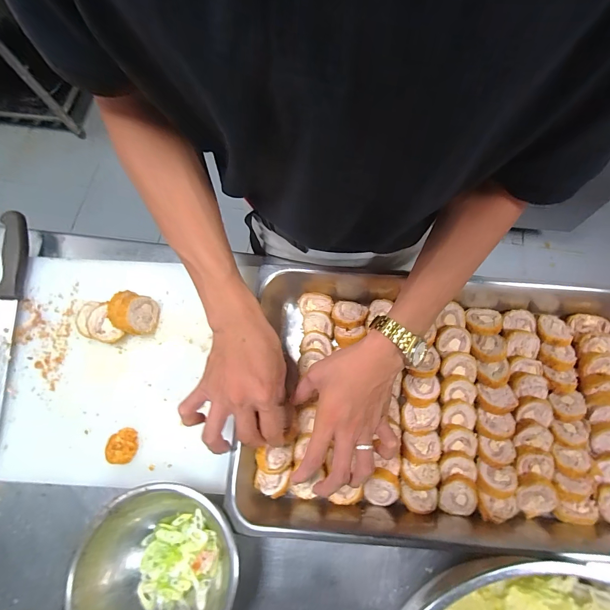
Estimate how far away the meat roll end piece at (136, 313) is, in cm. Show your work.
Endpoints: (106, 313), (160, 313)
Physical span: about 7.2 cm
Span in pixels = 160 - 106 = 54 px
Focal length: about 330 px
Depth = focal length * physical span / span in pixels = 330 * 7.2 / 54 = 44.0 cm
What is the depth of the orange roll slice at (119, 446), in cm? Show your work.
Endpoints: (123, 428), (123, 465)
Physical span: about 4.8 cm
Span in pixels = 465 - 428 = 37 px
Depth = focal length * physical span / span in pixels = 330 * 4.8 / 37 = 42.8 cm
